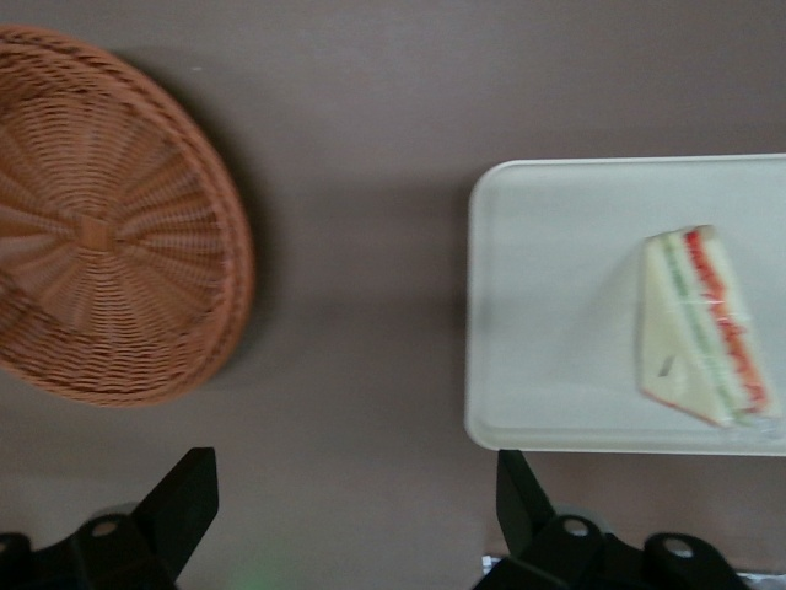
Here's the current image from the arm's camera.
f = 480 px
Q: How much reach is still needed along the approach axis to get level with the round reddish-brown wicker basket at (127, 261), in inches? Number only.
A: 10.0
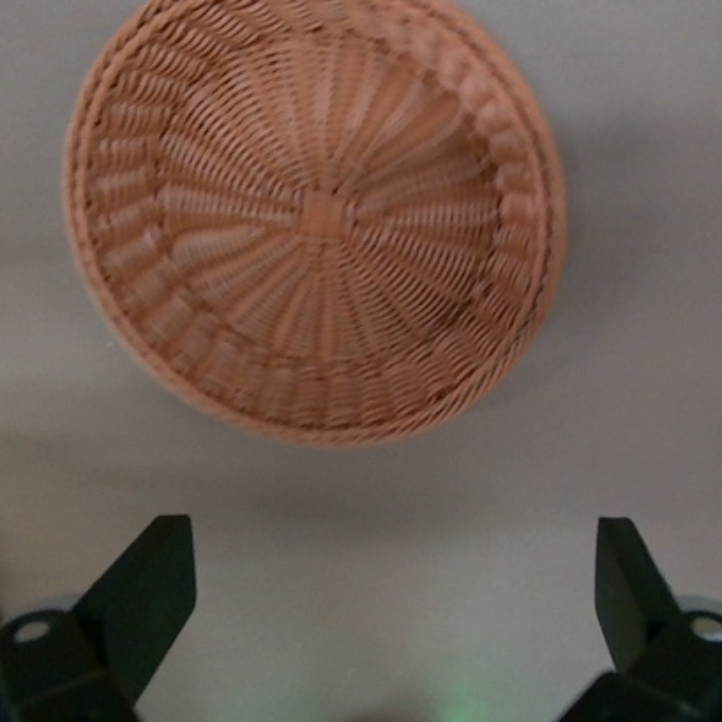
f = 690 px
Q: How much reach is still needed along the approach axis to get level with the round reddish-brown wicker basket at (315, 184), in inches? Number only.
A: 11.1
